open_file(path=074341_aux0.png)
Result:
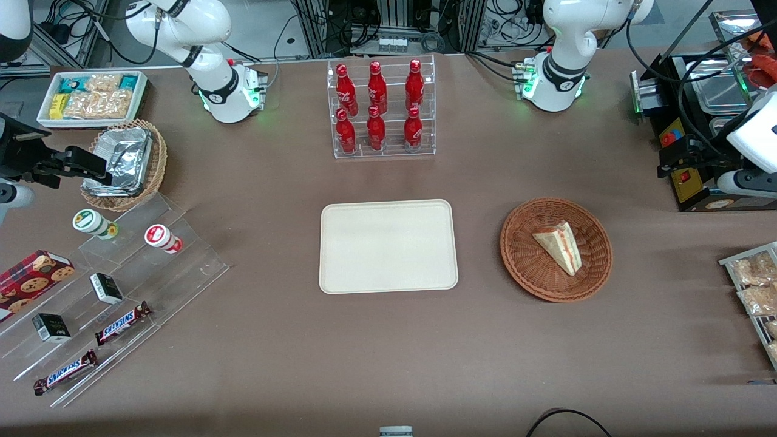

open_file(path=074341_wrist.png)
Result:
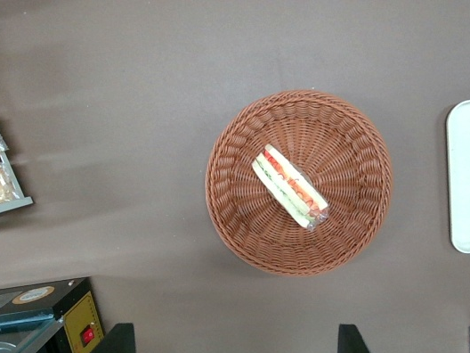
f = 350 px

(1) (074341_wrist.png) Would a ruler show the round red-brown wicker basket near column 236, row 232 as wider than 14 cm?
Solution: Yes.
